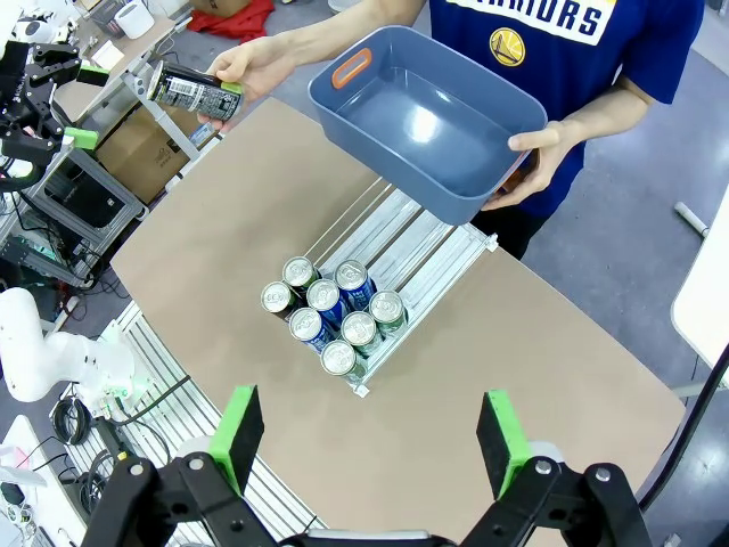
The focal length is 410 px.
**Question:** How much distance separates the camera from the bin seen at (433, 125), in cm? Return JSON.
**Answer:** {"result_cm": 57.6}

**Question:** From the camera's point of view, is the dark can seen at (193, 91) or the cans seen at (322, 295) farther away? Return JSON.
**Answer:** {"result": "cans"}

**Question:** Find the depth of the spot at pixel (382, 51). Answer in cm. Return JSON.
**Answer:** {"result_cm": 55.4}

